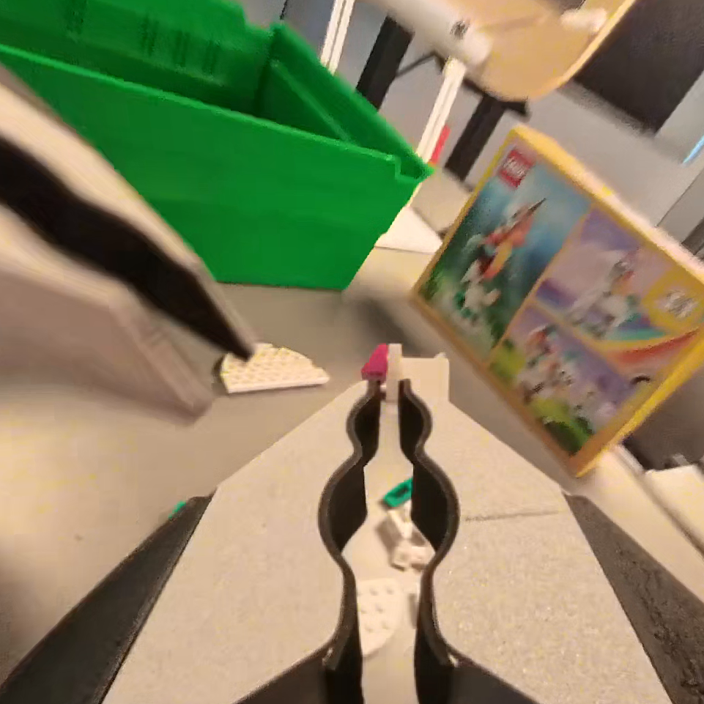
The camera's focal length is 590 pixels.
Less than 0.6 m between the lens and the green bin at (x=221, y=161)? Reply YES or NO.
YES
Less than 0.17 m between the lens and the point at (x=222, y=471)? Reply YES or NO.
NO
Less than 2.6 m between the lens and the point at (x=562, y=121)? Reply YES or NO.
NO
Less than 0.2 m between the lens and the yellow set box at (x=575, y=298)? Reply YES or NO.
NO
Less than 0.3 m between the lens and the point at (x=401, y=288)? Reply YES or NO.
NO
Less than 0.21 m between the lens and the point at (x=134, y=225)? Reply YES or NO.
YES
